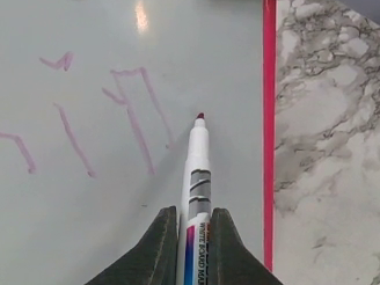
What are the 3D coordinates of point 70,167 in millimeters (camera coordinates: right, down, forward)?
(-50, 11, 192)

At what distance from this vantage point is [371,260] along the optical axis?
0.35 metres

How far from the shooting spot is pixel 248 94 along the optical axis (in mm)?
202

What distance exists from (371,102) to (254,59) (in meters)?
0.28

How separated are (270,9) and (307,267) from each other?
0.743 feet

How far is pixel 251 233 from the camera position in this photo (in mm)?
259

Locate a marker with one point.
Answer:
(196, 261)

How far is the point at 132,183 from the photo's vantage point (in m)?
0.21

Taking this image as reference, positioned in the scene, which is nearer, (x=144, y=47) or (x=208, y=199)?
(x=208, y=199)

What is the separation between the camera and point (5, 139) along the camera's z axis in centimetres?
17.8

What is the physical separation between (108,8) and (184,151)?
72 millimetres

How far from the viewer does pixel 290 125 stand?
0.41 m

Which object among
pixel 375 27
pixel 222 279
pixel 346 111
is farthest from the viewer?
pixel 375 27

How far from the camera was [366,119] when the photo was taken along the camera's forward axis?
41.5 cm

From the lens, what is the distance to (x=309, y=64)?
44.6 cm

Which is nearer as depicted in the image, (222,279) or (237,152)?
(222,279)

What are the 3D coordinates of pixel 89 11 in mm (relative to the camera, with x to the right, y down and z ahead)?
(-34, -45, 161)

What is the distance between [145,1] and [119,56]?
22 mm
